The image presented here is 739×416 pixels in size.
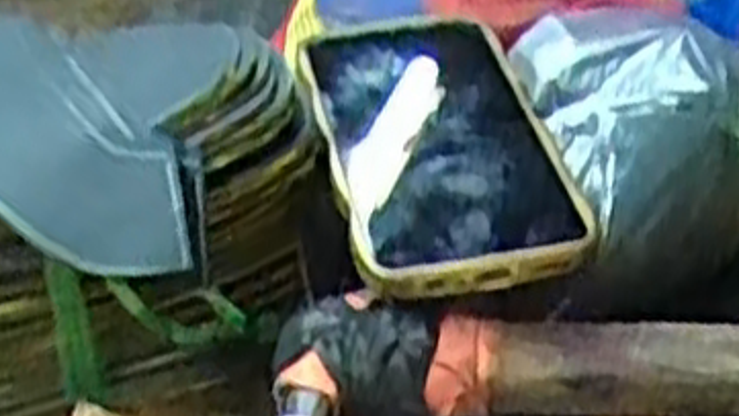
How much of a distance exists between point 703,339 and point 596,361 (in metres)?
0.037

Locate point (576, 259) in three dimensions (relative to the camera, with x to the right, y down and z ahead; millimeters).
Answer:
(69, 17, 468)

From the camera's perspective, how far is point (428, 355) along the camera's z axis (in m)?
0.464

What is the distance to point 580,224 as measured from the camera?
1.565 feet

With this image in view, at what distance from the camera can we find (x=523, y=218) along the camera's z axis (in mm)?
489

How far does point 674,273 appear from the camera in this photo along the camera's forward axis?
0.527 m

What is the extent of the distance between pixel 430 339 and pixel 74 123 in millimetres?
138

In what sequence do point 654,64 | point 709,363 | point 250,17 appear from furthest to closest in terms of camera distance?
1. point 250,17
2. point 654,64
3. point 709,363

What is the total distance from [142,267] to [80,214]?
0.99 inches

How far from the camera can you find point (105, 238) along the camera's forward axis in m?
0.454

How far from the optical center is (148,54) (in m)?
0.508

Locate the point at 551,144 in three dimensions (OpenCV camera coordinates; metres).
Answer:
(0.068, -0.024, 0.523)

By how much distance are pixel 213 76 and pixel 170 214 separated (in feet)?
0.206

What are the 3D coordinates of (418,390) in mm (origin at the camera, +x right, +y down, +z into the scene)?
(16, 60, 462)

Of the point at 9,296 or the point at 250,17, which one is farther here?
the point at 250,17

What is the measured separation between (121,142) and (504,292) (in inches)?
5.34

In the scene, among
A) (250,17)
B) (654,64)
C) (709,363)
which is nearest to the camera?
(709,363)

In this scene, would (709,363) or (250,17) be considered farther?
(250,17)

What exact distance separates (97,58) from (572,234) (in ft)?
0.583

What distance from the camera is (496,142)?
0.522 m

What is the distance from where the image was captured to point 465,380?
0.466 m

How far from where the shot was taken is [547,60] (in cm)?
55.8

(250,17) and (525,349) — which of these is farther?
(250,17)
